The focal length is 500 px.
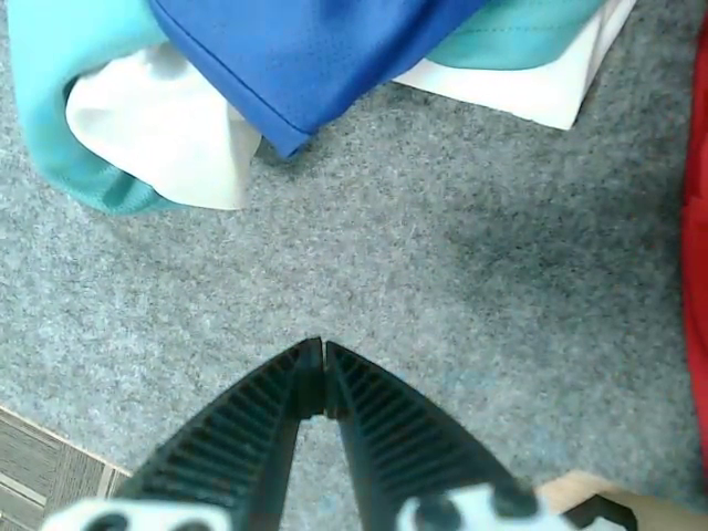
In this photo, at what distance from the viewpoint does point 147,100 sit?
12.6 cm

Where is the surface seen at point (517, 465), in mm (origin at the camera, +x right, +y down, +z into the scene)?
(61, 73, 185)

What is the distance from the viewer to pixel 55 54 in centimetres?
12.1

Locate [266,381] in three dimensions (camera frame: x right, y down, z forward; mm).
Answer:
(-19, 26, 112)

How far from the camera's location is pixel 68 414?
231 millimetres

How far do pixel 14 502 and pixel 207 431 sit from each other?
1356mm

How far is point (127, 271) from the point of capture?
0.21 meters

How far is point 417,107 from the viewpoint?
0.18 metres

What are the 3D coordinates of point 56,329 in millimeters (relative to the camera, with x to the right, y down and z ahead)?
(-133, 28, 227)

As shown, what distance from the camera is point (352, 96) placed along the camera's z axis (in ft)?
0.39

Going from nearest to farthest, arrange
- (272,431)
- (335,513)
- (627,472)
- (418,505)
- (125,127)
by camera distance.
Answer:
(418,505)
(272,431)
(125,127)
(627,472)
(335,513)

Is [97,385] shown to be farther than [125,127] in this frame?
Yes

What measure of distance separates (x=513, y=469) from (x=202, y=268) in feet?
0.47

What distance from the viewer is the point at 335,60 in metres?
0.11

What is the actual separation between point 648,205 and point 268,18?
13.2cm

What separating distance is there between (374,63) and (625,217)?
0.342 feet

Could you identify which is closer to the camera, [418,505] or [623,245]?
[418,505]

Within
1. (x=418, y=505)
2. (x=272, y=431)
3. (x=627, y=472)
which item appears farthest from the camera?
(x=627, y=472)

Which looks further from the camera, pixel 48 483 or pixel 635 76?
pixel 48 483

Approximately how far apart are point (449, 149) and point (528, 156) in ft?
0.09

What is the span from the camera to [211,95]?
0.413 ft

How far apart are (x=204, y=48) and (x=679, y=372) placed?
0.17 m

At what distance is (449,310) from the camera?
0.18 metres
